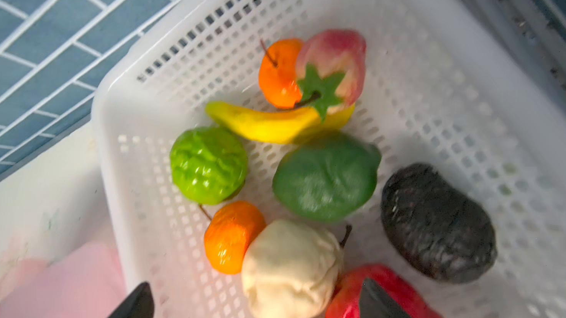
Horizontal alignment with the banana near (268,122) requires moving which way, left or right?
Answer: right
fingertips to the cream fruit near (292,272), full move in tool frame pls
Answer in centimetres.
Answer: 3.0 centimetres to the right, 6.7 centimetres down and 6.2 centimetres forward
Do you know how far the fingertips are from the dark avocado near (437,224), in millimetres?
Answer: 139 millimetres
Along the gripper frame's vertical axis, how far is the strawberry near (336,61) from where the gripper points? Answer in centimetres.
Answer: 5.5 centimetres up
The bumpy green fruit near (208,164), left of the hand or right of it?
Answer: left
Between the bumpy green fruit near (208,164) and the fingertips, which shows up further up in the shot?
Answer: the bumpy green fruit near (208,164)
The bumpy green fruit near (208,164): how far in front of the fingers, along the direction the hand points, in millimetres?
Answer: 132 millimetres
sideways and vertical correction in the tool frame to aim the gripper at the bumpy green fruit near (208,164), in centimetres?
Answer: 3.5 centimetres to the left and 2.8 centimetres down
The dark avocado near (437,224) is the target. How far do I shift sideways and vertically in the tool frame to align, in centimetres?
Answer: 12.0 centimetres to the right and 2.9 centimetres down
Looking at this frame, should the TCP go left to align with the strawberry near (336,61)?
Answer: nope
